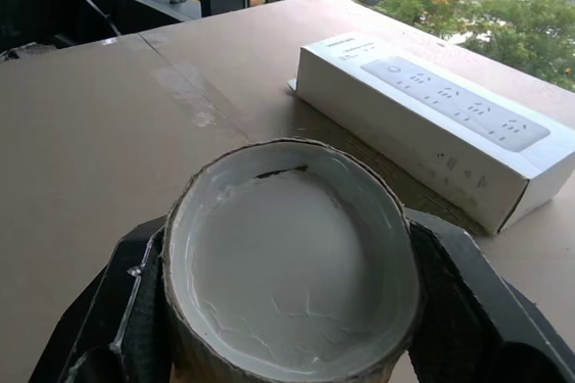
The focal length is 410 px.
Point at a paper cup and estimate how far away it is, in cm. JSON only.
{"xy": [292, 288], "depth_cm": 7.9}
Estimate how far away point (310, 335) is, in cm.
7.3
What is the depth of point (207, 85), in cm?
48.9
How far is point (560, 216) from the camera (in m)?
0.315
